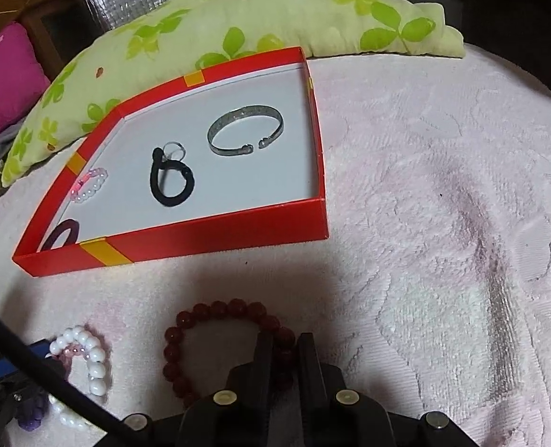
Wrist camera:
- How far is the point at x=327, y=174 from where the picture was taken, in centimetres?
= 19.2
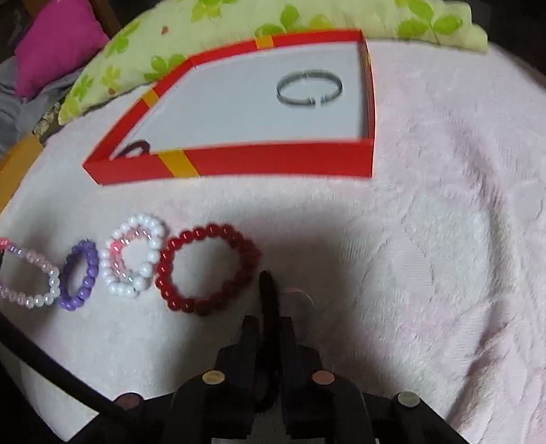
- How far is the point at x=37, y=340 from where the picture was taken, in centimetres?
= 16.2
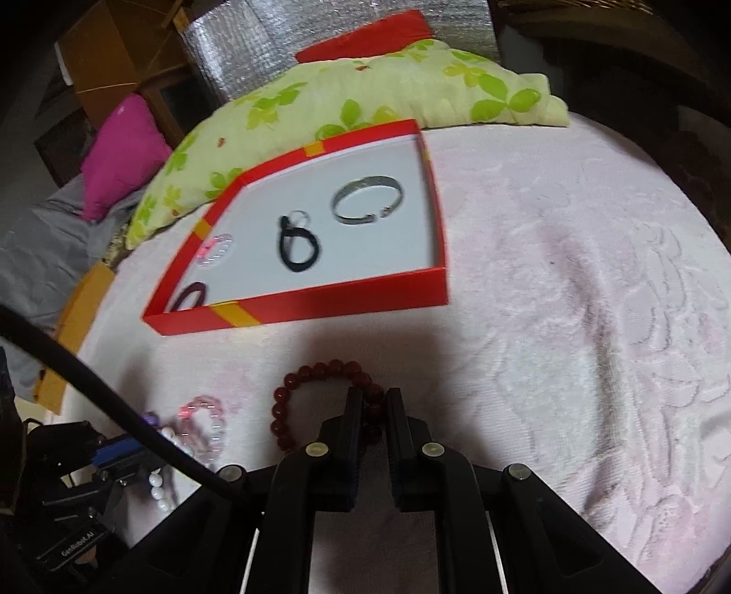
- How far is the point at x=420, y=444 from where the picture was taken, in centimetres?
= 8.5
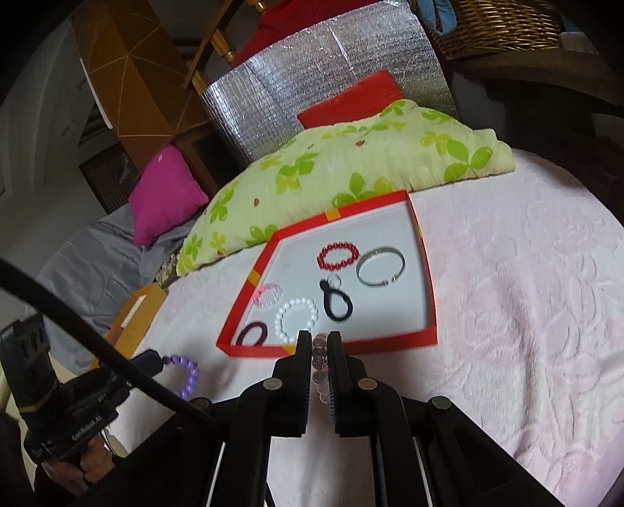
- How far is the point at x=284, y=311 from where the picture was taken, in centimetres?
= 32.2
